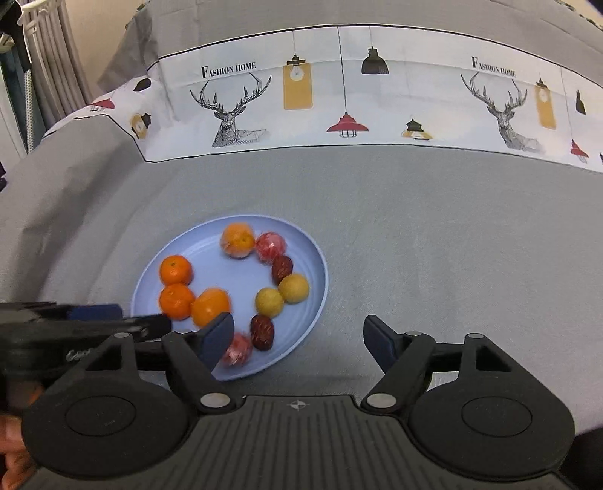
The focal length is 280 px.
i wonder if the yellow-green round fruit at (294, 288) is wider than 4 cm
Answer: No
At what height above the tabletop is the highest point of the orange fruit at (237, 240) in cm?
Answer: Roughly 3 cm
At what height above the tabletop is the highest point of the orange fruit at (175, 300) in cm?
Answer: Roughly 3 cm
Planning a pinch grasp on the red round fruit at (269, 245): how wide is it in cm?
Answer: Roughly 3 cm
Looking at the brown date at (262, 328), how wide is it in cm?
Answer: Roughly 2 cm
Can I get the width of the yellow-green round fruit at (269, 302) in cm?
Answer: Roughly 3 cm
